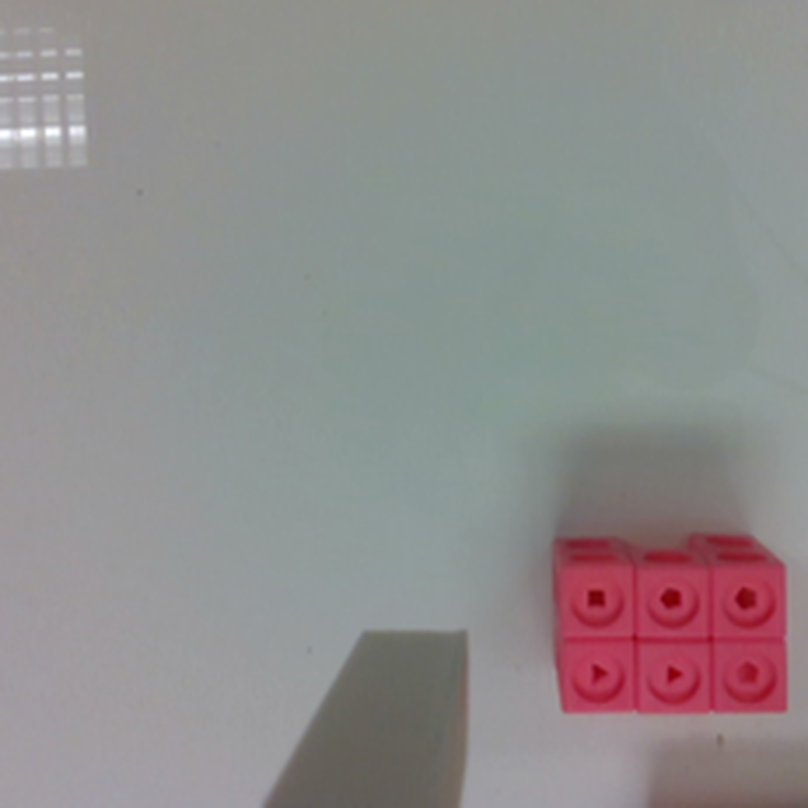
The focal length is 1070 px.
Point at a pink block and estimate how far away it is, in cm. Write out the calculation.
Pixel: (750, 669)
Endpoints: (715, 676), (785, 676)
Span in pixels = 785 − 715 = 70 px
Actual span ≈ 1.8 cm
Depth = focal length × actual span ÷ span in pixels = 1070 × 1.8 ÷ 70 = 27.5 cm
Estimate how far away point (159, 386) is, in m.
0.314
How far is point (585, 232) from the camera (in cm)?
31.5
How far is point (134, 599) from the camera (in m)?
0.316
